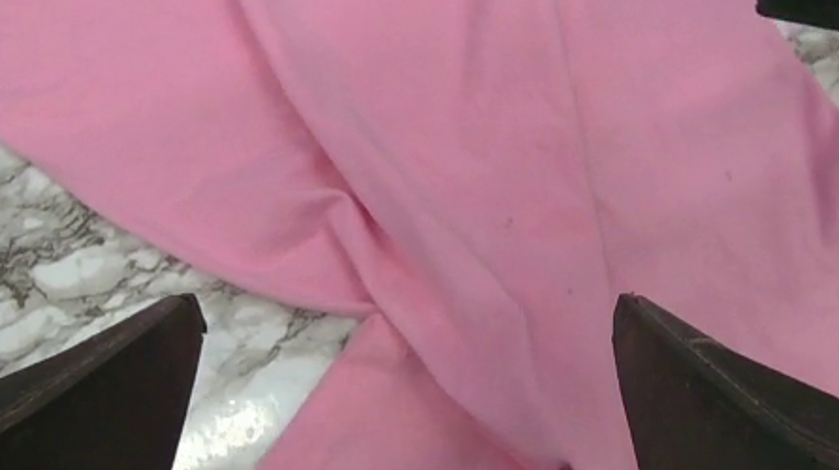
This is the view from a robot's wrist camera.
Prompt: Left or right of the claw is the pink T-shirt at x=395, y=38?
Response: Should be left.

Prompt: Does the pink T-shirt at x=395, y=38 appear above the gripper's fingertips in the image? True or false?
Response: True.

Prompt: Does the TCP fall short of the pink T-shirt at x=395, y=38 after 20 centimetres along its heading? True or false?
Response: true

